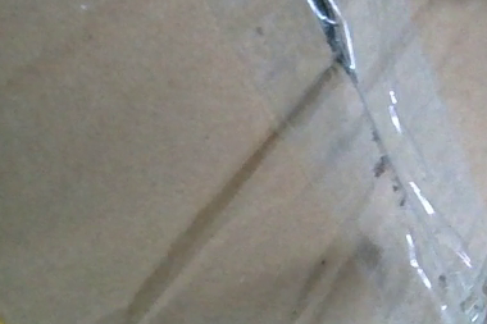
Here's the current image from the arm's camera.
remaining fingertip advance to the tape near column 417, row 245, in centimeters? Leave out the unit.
1.5
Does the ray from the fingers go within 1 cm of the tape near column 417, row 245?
No
